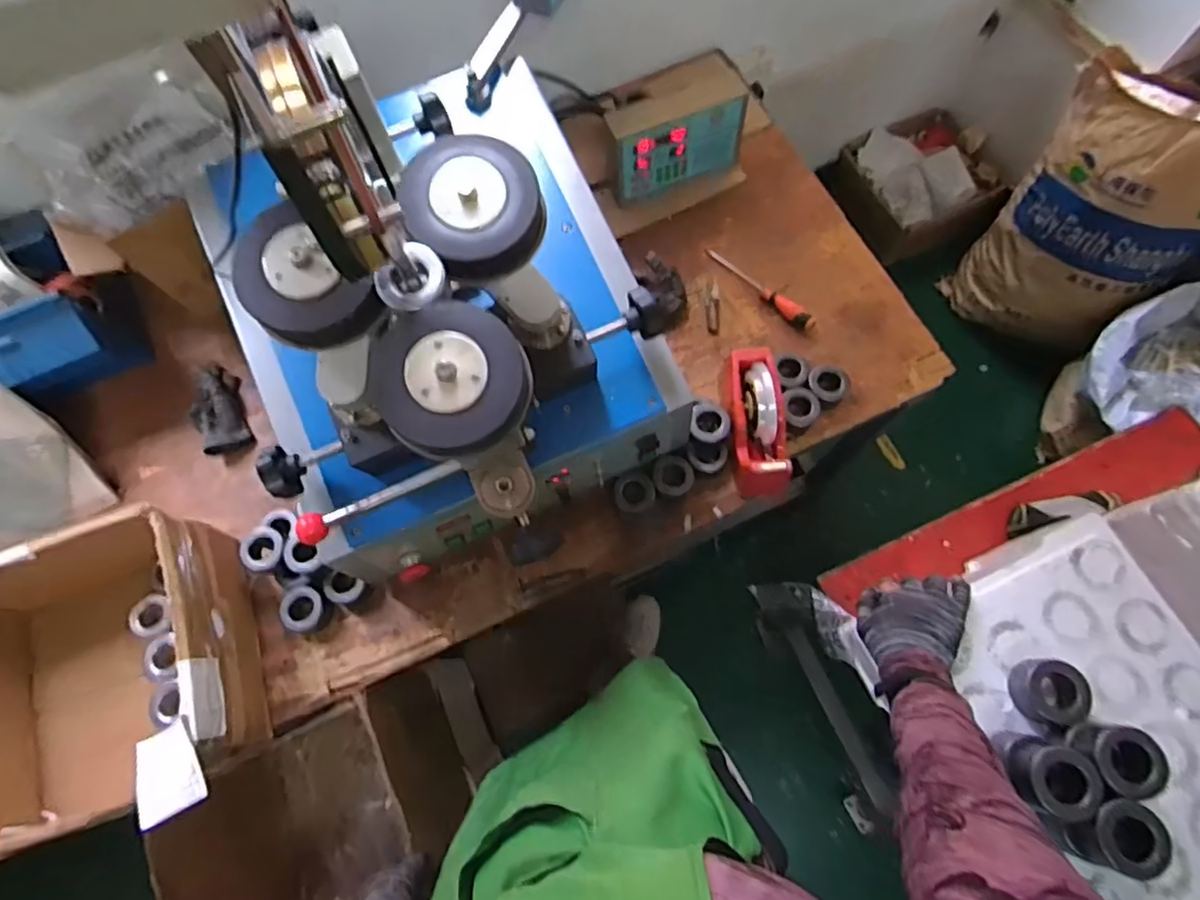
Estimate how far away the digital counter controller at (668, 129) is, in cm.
103.5
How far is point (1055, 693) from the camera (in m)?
0.619
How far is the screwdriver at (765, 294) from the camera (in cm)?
101.5
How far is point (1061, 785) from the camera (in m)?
0.560
